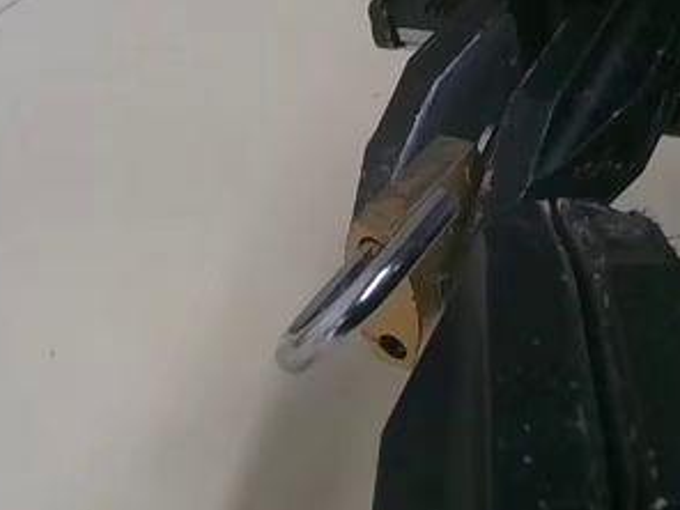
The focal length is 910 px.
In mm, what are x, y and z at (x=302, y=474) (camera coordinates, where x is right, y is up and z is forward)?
(-9, -55, 241)

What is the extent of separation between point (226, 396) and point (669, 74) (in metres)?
0.158

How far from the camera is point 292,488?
238mm

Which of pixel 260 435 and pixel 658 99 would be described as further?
pixel 260 435

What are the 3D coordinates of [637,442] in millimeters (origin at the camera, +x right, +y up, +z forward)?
(20, -13, 61)

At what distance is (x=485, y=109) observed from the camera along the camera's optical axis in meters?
0.136

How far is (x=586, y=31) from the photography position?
131 mm

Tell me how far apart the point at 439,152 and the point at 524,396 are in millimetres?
58

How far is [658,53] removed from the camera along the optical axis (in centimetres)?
13.7

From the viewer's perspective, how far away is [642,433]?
62 millimetres

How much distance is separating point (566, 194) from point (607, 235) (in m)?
0.038

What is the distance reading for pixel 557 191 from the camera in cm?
11.5

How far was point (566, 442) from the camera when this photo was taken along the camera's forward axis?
2.47 inches

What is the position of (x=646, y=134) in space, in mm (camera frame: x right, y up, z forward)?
(48, 19, 137)

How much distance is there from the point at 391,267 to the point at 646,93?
0.188 ft

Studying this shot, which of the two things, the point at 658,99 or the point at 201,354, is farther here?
the point at 201,354

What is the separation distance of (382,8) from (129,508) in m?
0.133

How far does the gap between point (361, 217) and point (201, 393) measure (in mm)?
154

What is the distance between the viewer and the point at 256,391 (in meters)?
0.259

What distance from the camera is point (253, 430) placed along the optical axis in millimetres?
250
